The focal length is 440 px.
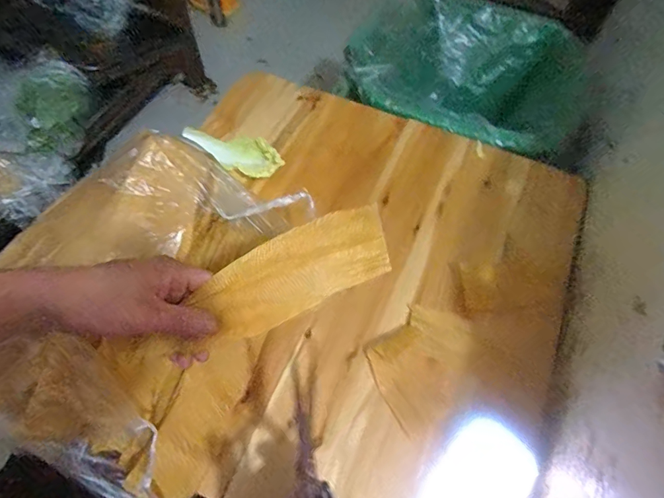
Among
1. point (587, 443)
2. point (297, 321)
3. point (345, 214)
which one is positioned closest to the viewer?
point (345, 214)

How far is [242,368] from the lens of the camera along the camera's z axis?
1.896 ft

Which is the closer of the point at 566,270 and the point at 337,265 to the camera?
the point at 337,265

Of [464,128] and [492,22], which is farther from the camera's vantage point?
[492,22]

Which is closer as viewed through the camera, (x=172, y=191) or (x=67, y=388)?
(x=67, y=388)

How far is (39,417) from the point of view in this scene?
1.526ft

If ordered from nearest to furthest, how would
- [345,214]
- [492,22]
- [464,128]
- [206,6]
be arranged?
[345,214] < [464,128] < [492,22] < [206,6]

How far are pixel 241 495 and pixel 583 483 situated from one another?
377 mm

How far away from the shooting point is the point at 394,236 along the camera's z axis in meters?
0.704

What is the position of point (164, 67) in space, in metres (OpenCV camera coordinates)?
(-0.602, -0.651, 1.562)

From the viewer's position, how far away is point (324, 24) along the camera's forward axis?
2124mm

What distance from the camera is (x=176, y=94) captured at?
5.227ft

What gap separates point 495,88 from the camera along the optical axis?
3.523 feet

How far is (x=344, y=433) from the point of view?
0.563 metres

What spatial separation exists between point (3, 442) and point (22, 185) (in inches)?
32.93

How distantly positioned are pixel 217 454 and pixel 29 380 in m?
0.227

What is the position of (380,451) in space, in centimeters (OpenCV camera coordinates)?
(6.2, 25.9, 55.7)

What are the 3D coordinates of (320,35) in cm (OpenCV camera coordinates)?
(-5.7, -101.5, 207.5)

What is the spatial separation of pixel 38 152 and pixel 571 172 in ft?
3.987

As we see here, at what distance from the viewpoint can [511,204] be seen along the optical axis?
75.4 centimetres

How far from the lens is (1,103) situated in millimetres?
1117

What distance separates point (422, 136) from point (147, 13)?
1.229m

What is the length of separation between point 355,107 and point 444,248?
0.343 m
